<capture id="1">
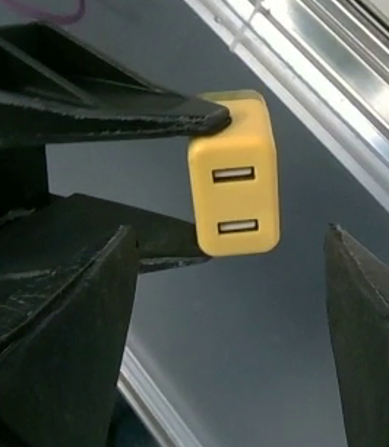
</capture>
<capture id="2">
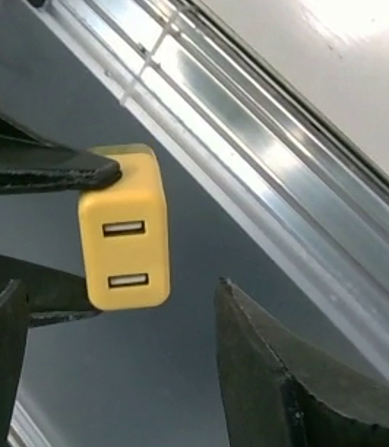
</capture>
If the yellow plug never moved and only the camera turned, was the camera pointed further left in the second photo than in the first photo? no
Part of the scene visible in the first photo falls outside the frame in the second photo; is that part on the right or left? left
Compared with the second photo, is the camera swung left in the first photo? yes
